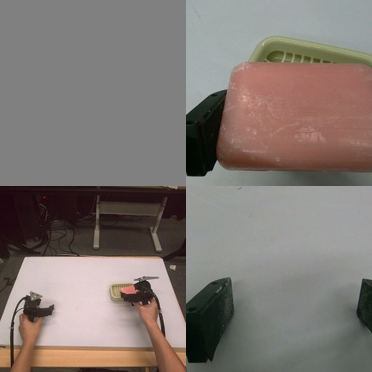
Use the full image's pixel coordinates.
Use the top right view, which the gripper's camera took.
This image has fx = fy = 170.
> For the dish at [324, 53] and the surface at [253, 94], how much farther from the camera is the first? Give it in centimetres.
8.2cm
> So how much further back is the surface at [274, 29] than the surface at [321, 126], then? Give it in centimetres.
15.8cm
> From this vantage point, how far off is the surface at [370, 42]? Give it in centimetres.
19.0cm
> Distance of the surface at [362, 168] from the lens? Give it in centimetres.
6.3cm
> What depth would a depth sensor at the camera report for the surface at [360, 138]? Give it in centimetres.
6.4cm
> Tell me how far into the scene the surface at [355, 24] sits, measured from the camera. Give it in centimetres.
20.6cm
> Kindly provide the distance between the surface at [253, 94] and the dish at [324, 53]. Give it in centimetres.
10.6cm
